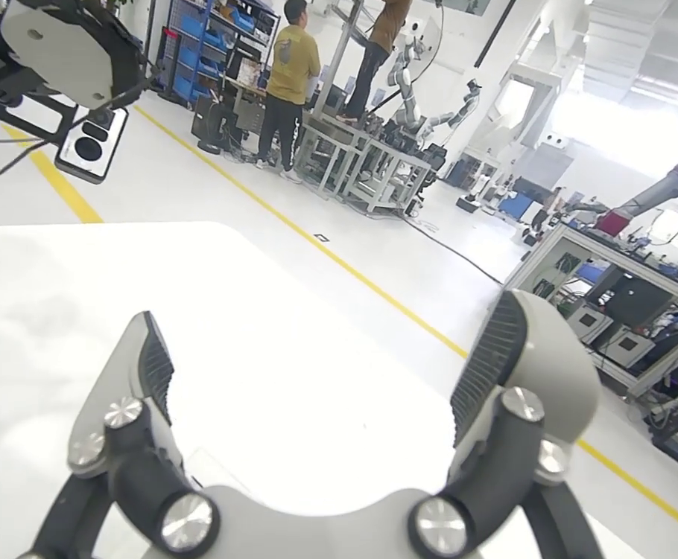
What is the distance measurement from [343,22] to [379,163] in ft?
5.637

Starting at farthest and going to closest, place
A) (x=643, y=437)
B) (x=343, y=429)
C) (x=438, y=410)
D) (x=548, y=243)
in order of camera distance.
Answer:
(x=548, y=243) → (x=643, y=437) → (x=438, y=410) → (x=343, y=429)

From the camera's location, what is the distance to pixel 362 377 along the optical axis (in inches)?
20.54

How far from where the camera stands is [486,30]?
5527 millimetres

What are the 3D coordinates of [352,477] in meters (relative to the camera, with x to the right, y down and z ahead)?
(0.013, 0.222, 0.365)

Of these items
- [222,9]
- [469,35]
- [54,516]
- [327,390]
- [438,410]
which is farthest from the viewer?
[469,35]

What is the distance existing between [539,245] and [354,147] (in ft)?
7.469

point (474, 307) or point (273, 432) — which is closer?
point (273, 432)

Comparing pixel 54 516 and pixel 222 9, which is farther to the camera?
pixel 222 9

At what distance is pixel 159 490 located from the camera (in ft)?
0.196

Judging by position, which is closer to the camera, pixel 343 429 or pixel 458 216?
pixel 343 429

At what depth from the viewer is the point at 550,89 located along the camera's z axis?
5.757 metres

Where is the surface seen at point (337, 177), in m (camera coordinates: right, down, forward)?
(-0.043, -1.256, 4.172)

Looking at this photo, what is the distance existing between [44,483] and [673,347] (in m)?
3.598

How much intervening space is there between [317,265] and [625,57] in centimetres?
610.0

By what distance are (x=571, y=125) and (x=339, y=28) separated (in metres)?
4.249

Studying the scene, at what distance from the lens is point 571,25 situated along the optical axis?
5456 millimetres

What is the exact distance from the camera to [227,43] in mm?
4276

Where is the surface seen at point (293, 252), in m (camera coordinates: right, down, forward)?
(-0.342, -0.191, 2.445)

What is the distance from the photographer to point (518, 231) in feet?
20.191

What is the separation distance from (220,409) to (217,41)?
5178mm

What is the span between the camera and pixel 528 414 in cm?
7.1

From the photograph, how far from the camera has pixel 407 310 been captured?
2456 millimetres
